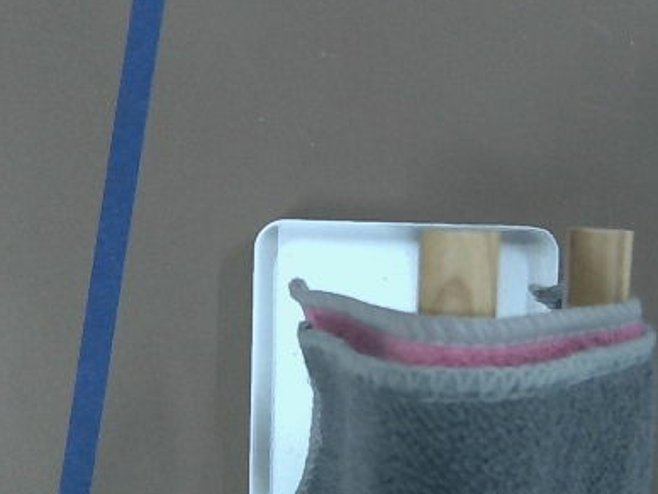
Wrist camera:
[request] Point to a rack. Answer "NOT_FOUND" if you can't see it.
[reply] NOT_FOUND
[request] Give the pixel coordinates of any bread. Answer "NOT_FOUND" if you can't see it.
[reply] NOT_FOUND
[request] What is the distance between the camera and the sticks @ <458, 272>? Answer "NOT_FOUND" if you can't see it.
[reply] Estimated at 13.9 centimetres.
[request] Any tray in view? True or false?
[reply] True.
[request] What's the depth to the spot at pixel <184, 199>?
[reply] 26.8 centimetres, roughly.
